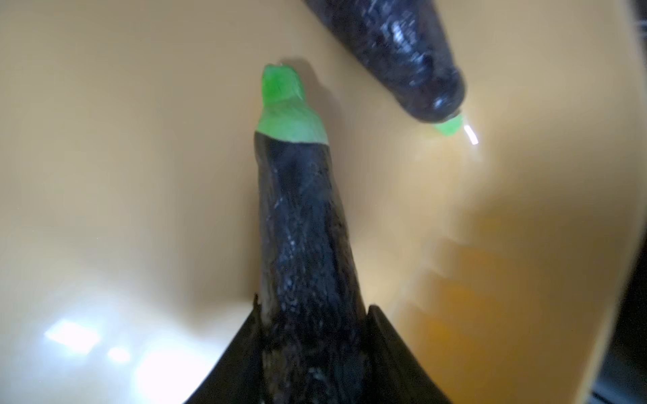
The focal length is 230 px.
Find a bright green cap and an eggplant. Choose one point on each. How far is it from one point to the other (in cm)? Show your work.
Bright green cap: pixel (293, 131), depth ≈ 8.1 cm
Eggplant: pixel (313, 310), depth ≈ 6.8 cm
Difference in the image plane ≈ 5.4 cm
Depth difference = 8.1 - 6.8 = 1.3 cm
Total distance = √(difference in the image plane² + depth difference²) = √(5.4² + 1.3²) = 5.6 cm
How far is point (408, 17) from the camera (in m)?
0.088
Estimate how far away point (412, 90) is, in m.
0.107
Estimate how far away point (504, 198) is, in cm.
13.1
